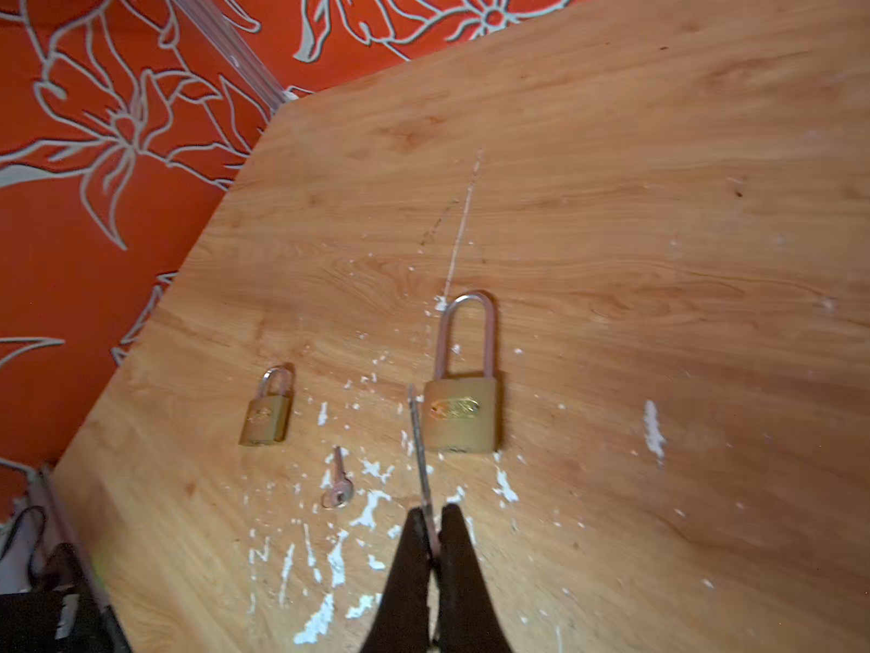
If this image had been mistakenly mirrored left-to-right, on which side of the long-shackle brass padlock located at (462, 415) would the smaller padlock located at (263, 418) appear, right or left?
right
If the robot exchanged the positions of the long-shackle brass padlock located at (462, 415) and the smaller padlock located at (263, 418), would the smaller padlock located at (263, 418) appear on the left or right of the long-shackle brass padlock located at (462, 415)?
right
